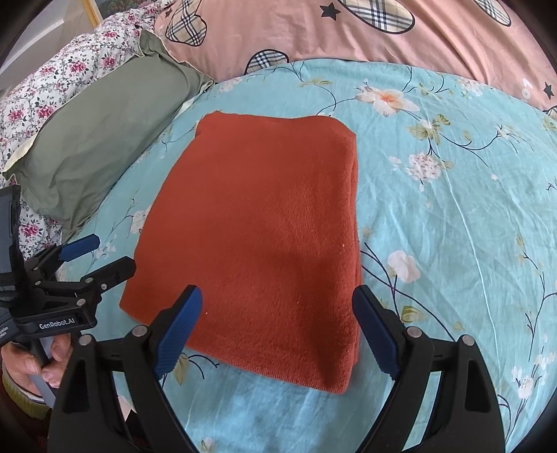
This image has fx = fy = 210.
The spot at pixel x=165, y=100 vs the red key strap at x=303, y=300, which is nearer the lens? This image doesn't seem to have a red key strap in it.
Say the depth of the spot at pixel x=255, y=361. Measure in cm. 13.5 centimetres.
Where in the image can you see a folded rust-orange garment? x=258, y=240
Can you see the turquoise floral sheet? Yes.
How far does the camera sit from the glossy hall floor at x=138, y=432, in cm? The camera can't see the glossy hall floor from here.
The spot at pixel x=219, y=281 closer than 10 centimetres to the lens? No.
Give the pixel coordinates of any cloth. x=299, y=265
